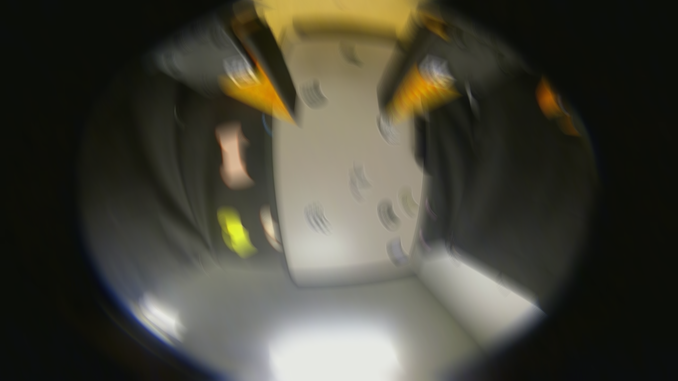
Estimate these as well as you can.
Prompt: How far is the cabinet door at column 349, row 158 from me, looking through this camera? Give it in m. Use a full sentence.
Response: The range from the camera to the cabinet door at column 349, row 158 is 0.360 metres.

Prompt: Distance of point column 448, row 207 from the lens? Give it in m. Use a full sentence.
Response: Measured from the camera, point column 448, row 207 is 0.935 metres away.

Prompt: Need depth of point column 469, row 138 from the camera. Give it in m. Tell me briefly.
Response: Point column 469, row 138 sits 0.761 metres from the camera.

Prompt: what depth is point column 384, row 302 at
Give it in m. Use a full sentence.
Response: The z-distance from the camera to point column 384, row 302 is 1.505 metres.

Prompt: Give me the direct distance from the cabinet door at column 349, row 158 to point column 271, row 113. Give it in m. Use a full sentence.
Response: The straight-line distance between the cabinet door at column 349, row 158 and point column 271, row 113 is 0.203 metres.

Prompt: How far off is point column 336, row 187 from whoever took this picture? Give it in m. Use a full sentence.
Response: Along the camera's viewing axis, point column 336, row 187 is 0.369 metres out.

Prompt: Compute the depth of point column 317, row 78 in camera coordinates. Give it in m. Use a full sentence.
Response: From the viewpoint of this photo, point column 317, row 78 is 0.310 metres away.

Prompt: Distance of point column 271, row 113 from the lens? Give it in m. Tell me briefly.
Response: The depth of point column 271, row 113 is 0.305 metres.

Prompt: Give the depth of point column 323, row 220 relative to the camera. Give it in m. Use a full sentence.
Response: From where the picture was taken, point column 323, row 220 is about 0.380 metres away.

